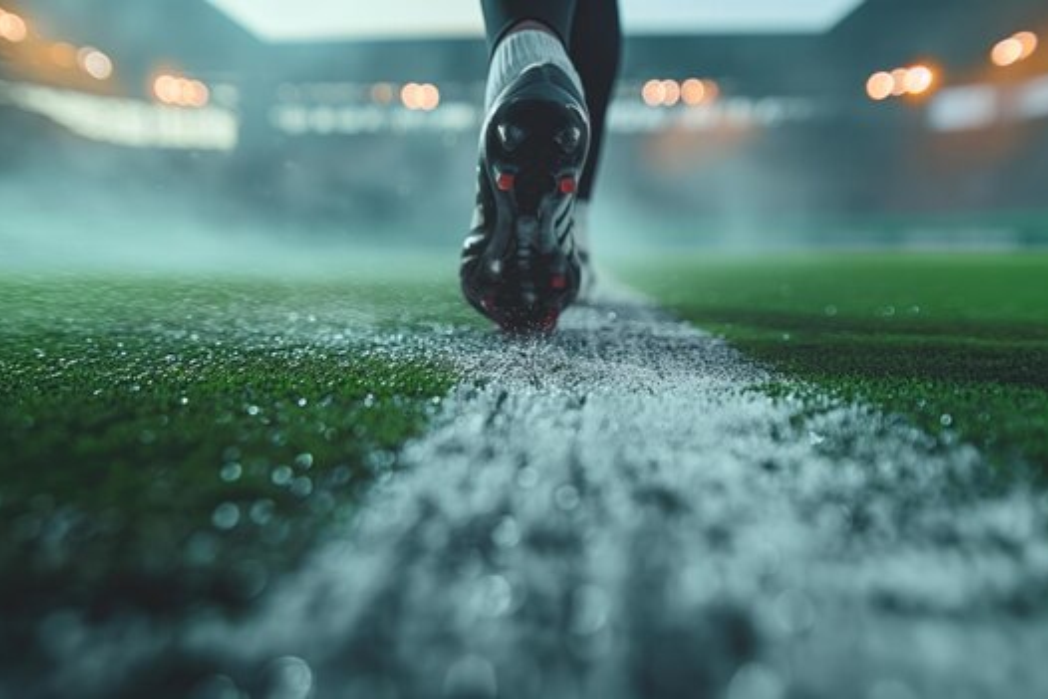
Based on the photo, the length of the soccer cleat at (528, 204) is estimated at 26 cm.
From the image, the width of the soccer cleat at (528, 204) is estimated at 9 cm.
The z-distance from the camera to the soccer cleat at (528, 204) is 73 cm.
